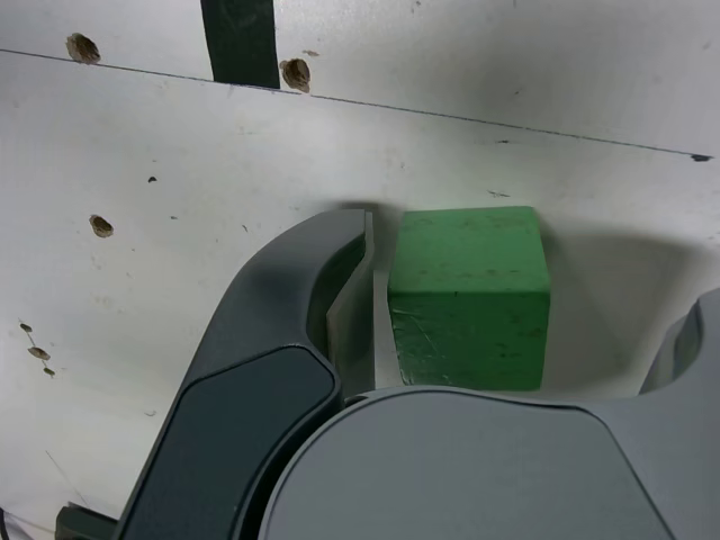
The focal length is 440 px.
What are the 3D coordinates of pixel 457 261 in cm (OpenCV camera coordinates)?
(2.6, -0.2, 11.4)

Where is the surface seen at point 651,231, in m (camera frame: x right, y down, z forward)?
(0.086, -0.012, 0.127)

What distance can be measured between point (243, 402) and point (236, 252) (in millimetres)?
103

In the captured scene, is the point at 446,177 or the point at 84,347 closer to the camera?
the point at 446,177

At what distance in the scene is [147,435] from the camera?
27.3cm

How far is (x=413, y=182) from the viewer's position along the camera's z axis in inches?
5.21

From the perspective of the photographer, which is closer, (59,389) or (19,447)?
(59,389)

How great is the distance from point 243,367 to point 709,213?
13.0cm

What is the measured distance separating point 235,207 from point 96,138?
0.164 ft

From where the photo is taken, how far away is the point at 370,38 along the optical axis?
0.110 m

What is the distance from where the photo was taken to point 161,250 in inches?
6.65

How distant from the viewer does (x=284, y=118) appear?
0.127 meters

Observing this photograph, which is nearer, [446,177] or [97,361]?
[446,177]

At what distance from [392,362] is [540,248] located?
82 mm

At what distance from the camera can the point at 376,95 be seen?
119 millimetres

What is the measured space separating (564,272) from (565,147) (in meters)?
0.043

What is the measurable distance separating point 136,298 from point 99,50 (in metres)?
0.102

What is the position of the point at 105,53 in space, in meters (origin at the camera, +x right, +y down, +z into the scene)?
(-0.072, -0.062, 0.125)

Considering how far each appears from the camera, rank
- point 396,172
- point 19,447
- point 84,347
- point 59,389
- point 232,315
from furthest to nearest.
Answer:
point 19,447 → point 59,389 → point 84,347 → point 396,172 → point 232,315

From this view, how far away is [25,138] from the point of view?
0.490ft

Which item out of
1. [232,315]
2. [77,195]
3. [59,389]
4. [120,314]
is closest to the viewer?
[232,315]

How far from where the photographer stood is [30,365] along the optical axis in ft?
0.804

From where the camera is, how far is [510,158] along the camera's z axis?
122 millimetres
